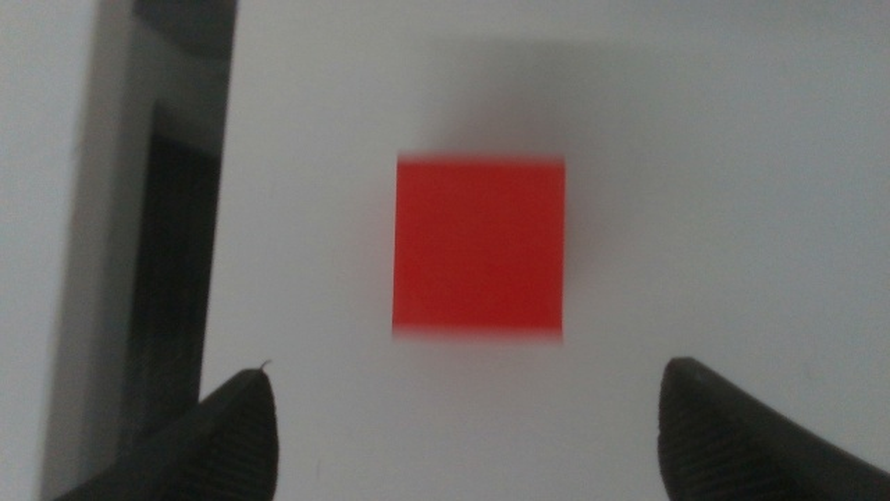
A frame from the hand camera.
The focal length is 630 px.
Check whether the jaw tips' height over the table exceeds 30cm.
no
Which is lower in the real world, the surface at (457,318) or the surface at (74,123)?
the surface at (74,123)
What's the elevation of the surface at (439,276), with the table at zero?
around 5.8cm
